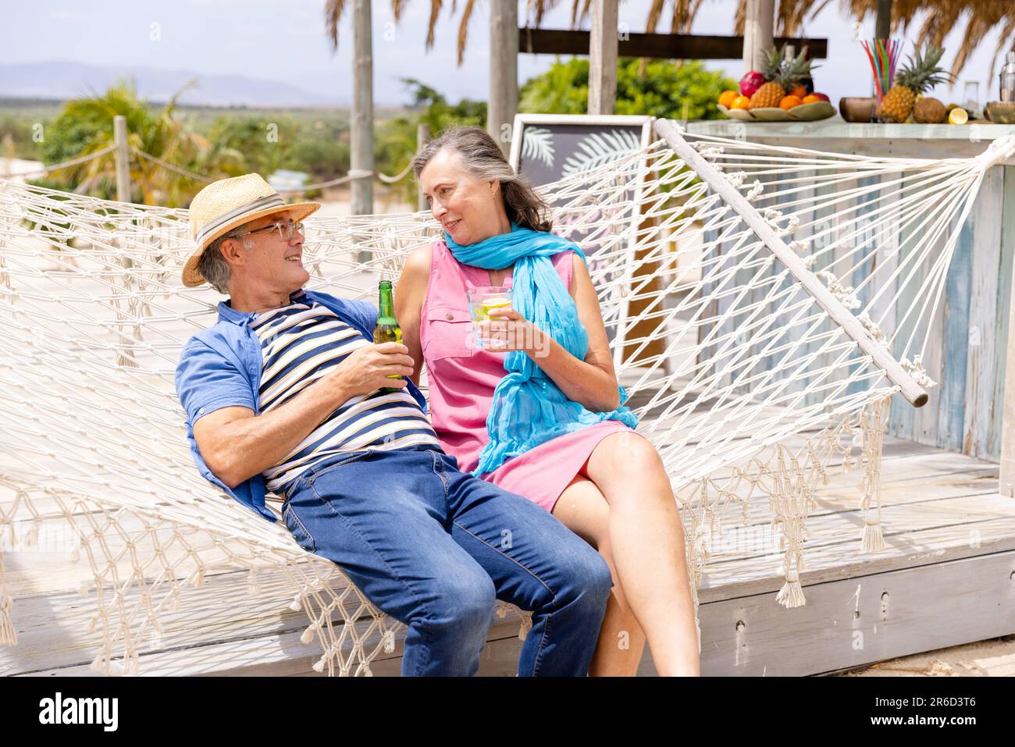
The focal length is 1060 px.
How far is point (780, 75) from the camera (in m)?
3.584
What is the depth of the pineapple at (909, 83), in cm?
318.4
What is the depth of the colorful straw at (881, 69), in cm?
324.8
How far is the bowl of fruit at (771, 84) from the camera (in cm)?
358.4
